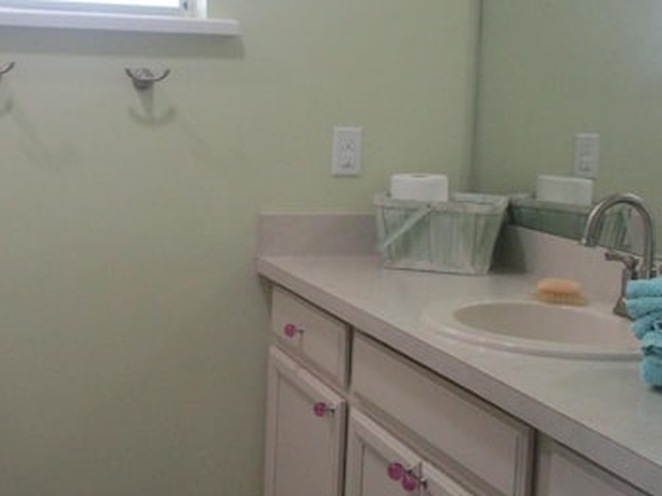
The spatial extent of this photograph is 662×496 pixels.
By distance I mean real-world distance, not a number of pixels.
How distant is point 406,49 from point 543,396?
1.31 m

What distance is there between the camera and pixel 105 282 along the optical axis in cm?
216

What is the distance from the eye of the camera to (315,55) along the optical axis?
2.25m

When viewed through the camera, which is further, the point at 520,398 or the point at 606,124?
the point at 606,124

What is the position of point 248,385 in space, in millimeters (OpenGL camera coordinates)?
(-203, -332, -2314)

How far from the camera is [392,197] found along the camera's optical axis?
87.9 inches

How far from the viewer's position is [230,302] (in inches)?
89.3

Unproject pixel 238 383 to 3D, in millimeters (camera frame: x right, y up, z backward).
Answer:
(-226, -327, -2306)

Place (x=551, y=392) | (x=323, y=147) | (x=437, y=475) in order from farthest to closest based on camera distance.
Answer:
(x=323, y=147) → (x=437, y=475) → (x=551, y=392)

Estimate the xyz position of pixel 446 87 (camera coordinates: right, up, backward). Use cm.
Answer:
(29, 40, -239)

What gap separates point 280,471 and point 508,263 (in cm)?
73

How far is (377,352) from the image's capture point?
1.71 m

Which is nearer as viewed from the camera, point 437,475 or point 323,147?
point 437,475

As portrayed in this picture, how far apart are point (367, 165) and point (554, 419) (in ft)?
4.10

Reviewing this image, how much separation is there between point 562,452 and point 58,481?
137 centimetres

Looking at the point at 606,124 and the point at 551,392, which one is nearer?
the point at 551,392

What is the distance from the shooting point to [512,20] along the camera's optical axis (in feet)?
7.55

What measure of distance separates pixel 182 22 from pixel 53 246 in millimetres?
584

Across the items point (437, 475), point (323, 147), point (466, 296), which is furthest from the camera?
point (323, 147)

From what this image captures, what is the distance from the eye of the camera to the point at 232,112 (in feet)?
7.22

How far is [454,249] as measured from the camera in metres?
2.18

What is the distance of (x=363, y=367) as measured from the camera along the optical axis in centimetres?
177

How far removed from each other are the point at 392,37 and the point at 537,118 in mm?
403
